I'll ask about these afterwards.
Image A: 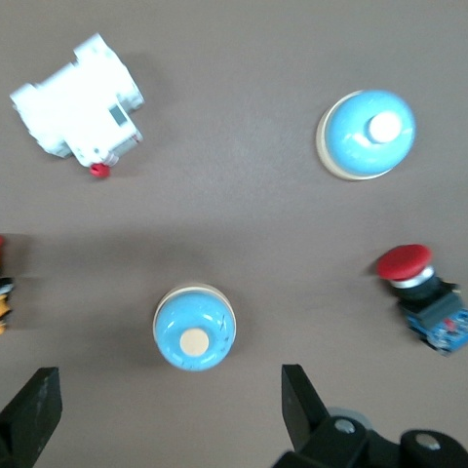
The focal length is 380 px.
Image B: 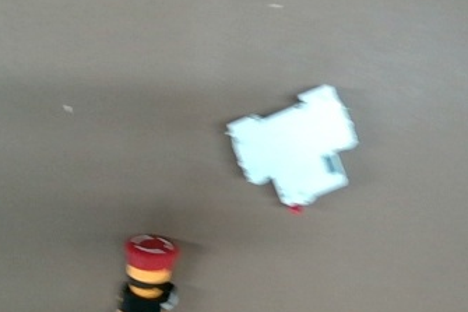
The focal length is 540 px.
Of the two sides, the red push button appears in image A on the right.
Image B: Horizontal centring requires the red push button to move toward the right.
